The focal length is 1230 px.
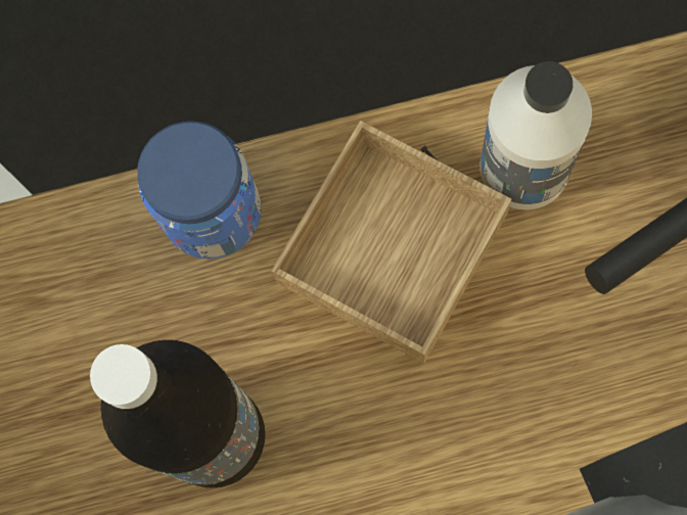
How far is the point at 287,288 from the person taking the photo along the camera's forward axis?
0.921 m

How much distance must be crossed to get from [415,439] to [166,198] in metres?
0.251

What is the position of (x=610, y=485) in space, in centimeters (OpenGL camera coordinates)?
(10.7, -9.1, -49.0)

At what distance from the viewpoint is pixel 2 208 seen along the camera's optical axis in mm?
949

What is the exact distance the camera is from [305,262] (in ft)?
3.030

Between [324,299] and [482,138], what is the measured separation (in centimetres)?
18.3

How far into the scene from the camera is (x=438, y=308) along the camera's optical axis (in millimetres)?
910

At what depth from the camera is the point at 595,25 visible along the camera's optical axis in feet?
4.652

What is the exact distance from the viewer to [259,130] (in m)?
1.477

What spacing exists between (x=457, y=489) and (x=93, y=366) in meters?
0.359

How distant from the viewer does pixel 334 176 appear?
0.904m

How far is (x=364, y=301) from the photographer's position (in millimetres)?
914

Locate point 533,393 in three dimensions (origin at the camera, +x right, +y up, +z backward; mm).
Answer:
(138, -100, -894)

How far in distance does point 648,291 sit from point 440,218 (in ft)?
0.537

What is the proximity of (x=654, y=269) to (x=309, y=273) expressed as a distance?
0.258 m

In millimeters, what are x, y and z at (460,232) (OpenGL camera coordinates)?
(88, 19, -923)

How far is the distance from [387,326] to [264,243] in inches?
4.49

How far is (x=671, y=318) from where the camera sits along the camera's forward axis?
902mm
